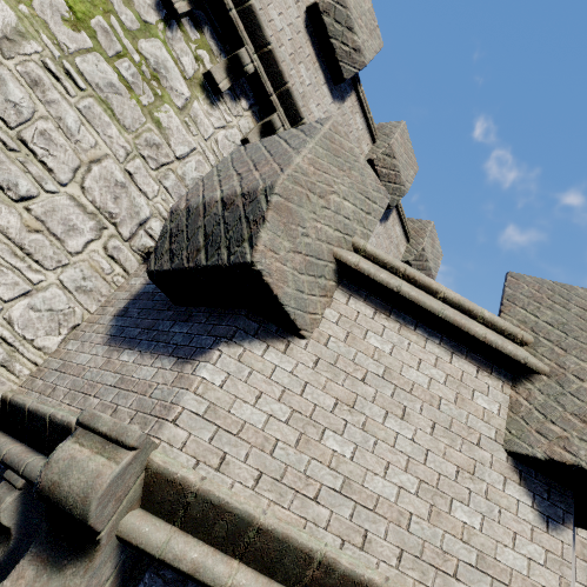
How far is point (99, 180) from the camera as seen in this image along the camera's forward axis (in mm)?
4554

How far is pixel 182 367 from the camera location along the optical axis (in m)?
2.92

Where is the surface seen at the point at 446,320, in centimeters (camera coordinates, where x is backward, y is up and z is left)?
(-333, -25, -140)

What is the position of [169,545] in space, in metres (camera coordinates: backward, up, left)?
(-2.28, -1.53, 0.74)

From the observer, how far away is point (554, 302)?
12.3 feet

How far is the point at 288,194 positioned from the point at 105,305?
272 centimetres

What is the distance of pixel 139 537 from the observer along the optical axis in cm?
228

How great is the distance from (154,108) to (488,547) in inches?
231

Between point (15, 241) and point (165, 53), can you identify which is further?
point (165, 53)

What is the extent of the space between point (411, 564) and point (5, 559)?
114 inches

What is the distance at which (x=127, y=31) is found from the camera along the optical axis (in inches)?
192

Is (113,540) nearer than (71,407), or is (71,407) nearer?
(113,540)

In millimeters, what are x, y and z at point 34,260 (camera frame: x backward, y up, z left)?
(-4035, 321, 2598)

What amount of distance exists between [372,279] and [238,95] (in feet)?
14.6

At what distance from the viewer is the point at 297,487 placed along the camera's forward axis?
2.50 meters

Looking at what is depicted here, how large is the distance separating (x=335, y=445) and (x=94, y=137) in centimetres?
425

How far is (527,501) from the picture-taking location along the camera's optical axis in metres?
2.79

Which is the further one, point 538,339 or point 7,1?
point 7,1

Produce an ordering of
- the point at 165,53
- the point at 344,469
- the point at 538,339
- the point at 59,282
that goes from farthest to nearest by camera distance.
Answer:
1. the point at 165,53
2. the point at 59,282
3. the point at 538,339
4. the point at 344,469

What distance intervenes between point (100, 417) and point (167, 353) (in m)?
0.80

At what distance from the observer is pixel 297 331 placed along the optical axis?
3038 mm

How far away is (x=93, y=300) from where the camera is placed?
14.6 ft

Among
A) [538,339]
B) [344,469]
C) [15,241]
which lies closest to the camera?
[344,469]
